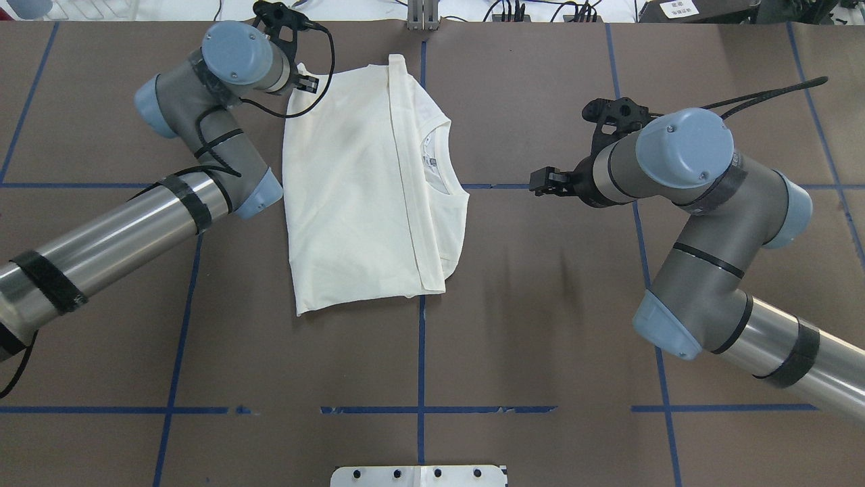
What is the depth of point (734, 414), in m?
0.761
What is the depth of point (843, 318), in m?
0.820
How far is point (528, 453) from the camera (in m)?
0.736
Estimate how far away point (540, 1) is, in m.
1.205
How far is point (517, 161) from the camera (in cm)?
92.4
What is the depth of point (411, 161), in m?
0.901
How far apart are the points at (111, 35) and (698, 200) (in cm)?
118.0
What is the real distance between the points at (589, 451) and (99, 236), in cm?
73.2
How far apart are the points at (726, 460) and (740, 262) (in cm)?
43.1
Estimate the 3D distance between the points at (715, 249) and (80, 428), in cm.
92.3
